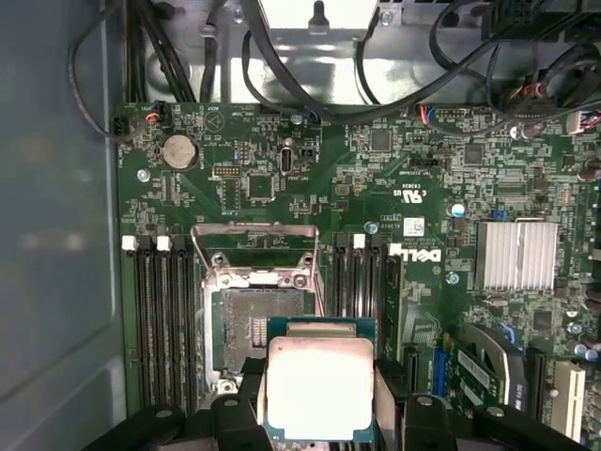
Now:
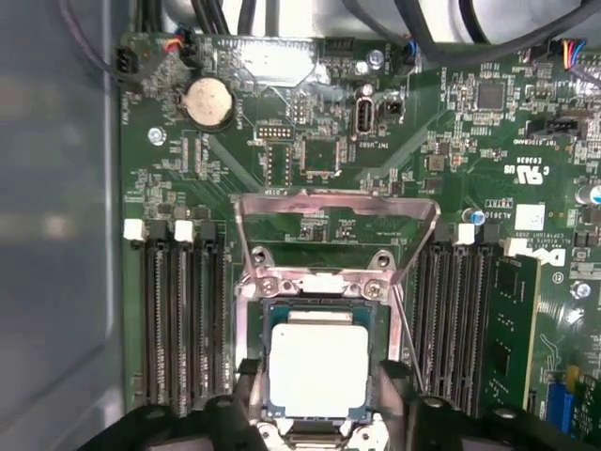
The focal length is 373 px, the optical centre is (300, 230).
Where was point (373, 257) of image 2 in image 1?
[301, 258]
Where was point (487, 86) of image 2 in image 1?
[378, 134]
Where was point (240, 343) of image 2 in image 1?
[207, 322]
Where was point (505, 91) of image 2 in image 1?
[391, 137]
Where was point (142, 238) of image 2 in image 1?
[134, 248]
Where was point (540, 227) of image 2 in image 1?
[421, 234]
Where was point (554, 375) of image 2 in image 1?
[437, 341]
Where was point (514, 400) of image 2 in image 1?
[394, 356]
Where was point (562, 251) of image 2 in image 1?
[439, 251]
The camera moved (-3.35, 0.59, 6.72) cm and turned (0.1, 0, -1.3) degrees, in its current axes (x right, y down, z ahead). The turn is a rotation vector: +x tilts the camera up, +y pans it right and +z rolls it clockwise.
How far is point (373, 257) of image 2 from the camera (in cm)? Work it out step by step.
Match in image 1: (301, 258)
Lens distortion: small
Corrected for the turn = (301, 258) rotated by (-0.1, 0, 1.3) degrees = (300, 259)
Disparity in x = 300 - 373 = -73 px
Pixels from centre = 300 - 300 = 0 px
Depth = (focal length * move right - pixels from centre * move ahead) / disparity = (373 * (-3.35) - 0 * 6.72) / (-73) = (-1249.55 - 0) / (-73) = -1249.55 / (-73) = 17.1 cm
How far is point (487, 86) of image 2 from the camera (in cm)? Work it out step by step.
Match in image 1: (378, 134)
Lens distortion: small
Corrected for the turn = (378, 134) rotated by (-0.1, 0, 1.3) degrees = (380, 136)
Disparity in x = 380 - 487 = -107 px
Pixels from centre = 380 - 300 = 80 px
Depth = (focal length * move right - pixels from centre * move ahead) / disparity = (373 * (-3.35) - 80 * 6.72) / (-107) = (-1249.55 - 537.6) / (-107) = -1787.15 / (-107) = 16.7 cm
